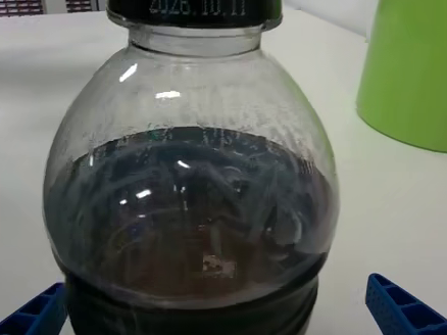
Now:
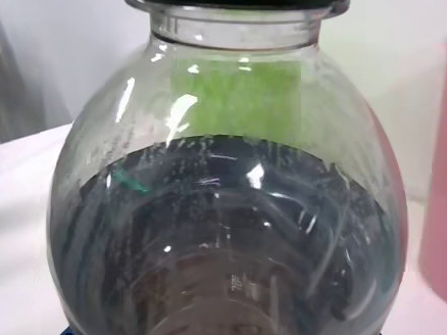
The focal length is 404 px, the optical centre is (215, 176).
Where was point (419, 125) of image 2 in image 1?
out of view
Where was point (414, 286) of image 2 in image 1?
out of view
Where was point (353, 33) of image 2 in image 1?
out of view
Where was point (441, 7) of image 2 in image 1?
out of view
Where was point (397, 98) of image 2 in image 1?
out of view
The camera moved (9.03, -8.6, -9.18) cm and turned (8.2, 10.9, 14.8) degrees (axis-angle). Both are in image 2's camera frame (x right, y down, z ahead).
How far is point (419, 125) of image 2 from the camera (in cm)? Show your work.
Match in image 1: out of view, so can't triangulate
Depth ≈ 48.7 cm
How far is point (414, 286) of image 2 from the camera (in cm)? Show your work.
Match in image 1: out of view, so can't triangulate
Depth ≈ 39.3 cm
